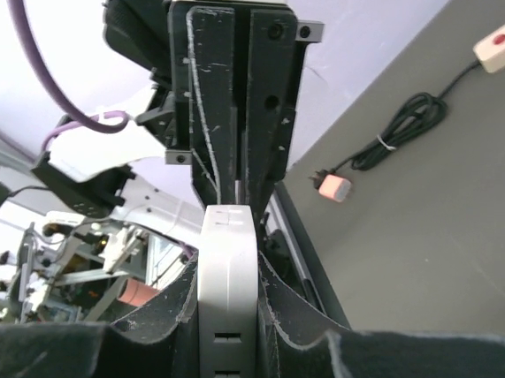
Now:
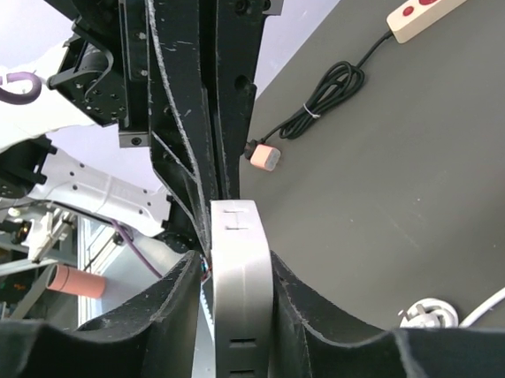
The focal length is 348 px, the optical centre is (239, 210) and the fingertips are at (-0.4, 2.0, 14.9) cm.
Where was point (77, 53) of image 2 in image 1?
[161, 94]
